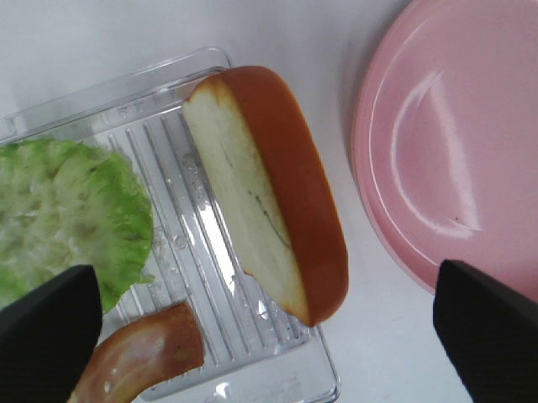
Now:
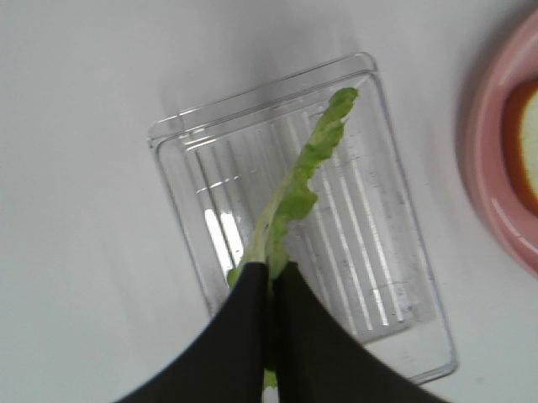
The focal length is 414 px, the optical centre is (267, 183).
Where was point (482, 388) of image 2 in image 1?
out of view
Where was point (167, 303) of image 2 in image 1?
hidden
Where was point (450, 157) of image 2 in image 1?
[345, 160]
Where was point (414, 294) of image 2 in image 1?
hidden
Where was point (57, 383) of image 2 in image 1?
out of view
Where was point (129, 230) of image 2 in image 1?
out of view
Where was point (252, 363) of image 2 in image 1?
on the gripper
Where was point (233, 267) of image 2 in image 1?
hidden
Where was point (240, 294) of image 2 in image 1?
on the gripper
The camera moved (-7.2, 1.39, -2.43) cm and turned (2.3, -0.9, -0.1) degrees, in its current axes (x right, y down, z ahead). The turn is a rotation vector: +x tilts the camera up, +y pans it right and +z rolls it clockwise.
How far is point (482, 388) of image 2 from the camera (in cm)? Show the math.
In image 1: out of view, so can't triangulate
Depth ~ 30.2 cm
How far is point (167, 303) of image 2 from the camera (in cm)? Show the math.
In image 1: hidden, so can't triangulate
Depth ~ 28.9 cm
